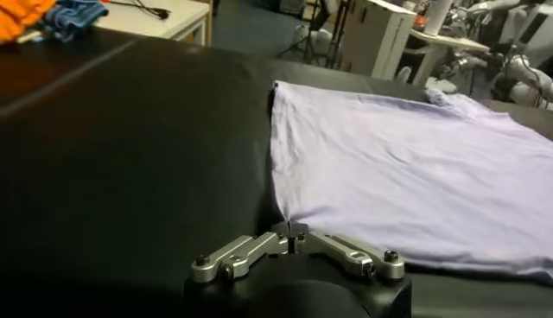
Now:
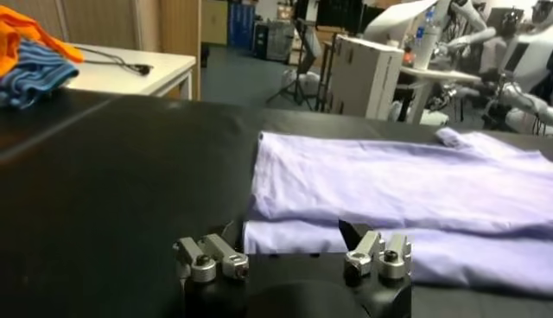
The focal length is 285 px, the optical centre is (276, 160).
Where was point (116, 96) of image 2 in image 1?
[140, 37]
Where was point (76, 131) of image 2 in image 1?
[113, 65]
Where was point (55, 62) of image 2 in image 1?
[88, 1]
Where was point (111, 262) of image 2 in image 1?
[158, 156]
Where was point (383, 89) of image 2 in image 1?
[390, 52]
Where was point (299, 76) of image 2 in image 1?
[311, 33]
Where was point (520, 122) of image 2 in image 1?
[524, 96]
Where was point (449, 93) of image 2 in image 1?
[460, 62]
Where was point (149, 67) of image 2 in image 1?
[168, 12]
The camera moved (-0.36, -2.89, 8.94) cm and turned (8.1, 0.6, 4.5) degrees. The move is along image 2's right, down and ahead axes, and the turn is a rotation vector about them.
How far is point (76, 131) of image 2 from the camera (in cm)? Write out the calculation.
Same point in image 1: (113, 65)
Lens distortion: small
Corrected for the turn = (113, 65) rotated by (-8.1, -0.6, -4.5) degrees = (109, 120)
Shift in x = 109 - 76 = 33 px
Pixels from centre = 109 - 276 = -167 px
Depth = (focal length * move right - pixels from centre * move ahead) / shift = (285 * (-0.36) - (-167) * 8.94) / 33 = (-102.6 - (-1492.98)) / 33 = 1390.38 / 33 = 42.1 cm
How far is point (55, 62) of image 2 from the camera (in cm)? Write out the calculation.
Same point in image 1: (88, 1)
Lens distortion: small
Corrected for the turn = (88, 1) rotated by (-8.1, -0.6, -4.5) degrees = (86, 63)
Shift in x = 86 - 55 = 31 px
Pixels from centre = 86 - 276 = -190 px
Depth = (focal length * move right - pixels from centre * move ahead) / shift = (285 * (-0.36) - (-190) * 8.94) / 31 = (-102.6 - (-1698.6)) / 31 = 1596 / 31 = 51.5 cm
